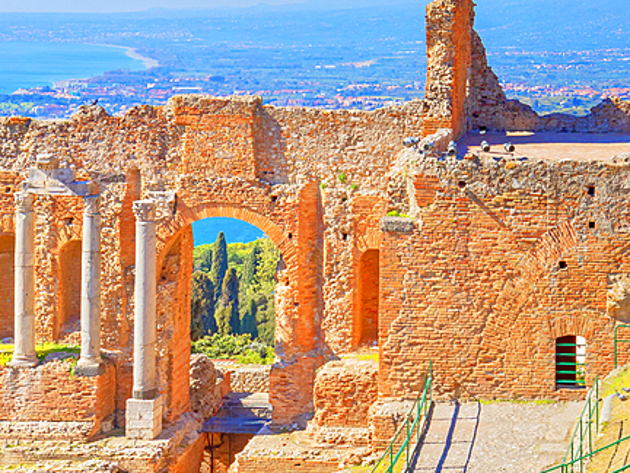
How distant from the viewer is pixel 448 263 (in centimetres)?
2136

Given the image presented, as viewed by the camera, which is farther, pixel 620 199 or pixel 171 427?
pixel 171 427

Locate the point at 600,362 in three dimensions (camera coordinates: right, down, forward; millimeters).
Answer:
(4579, 2035, 21030)

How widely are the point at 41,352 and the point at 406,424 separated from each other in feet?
32.3

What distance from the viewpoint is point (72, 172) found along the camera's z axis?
1190 inches

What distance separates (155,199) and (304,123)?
7.33m

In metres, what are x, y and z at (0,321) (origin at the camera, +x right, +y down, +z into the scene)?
(-7.52, 2.06, 33.11)

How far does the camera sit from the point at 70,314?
33.5m

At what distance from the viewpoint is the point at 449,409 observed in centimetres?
2116

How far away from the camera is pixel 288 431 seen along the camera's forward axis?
26.0 m

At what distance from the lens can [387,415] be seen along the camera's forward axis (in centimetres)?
2150

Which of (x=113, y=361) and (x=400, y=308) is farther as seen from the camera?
(x=113, y=361)

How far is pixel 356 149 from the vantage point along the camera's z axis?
33.4 metres

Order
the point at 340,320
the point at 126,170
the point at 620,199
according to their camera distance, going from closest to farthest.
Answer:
the point at 620,199 < the point at 340,320 < the point at 126,170

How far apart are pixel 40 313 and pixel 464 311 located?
1471 centimetres

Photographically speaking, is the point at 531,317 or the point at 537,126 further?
the point at 537,126

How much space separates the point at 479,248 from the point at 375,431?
345 centimetres

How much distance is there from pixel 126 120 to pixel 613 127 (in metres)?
12.2

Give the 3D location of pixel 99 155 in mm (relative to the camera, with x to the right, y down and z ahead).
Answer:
(-5320, -2016, 33992)

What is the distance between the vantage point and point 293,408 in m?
27.7

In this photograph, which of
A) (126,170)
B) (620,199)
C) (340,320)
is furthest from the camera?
(126,170)

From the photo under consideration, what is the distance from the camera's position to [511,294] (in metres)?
21.2

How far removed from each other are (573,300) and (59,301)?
15.3 meters
